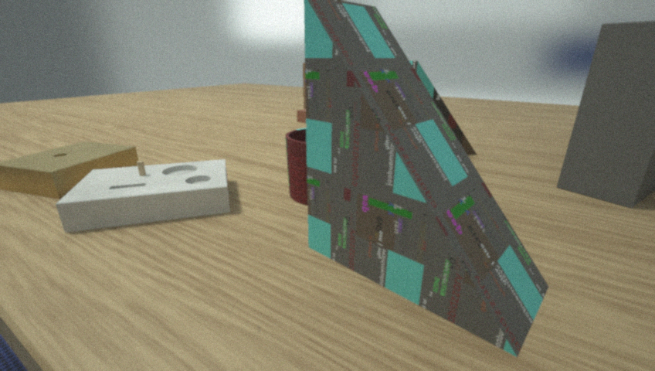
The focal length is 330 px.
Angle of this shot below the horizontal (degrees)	22
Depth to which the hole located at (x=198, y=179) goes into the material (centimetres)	0.4
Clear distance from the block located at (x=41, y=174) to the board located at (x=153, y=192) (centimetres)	1.7
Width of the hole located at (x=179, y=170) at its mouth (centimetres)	2.5
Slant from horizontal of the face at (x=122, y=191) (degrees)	4
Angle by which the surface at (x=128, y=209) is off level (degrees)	90
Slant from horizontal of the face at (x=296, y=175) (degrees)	88
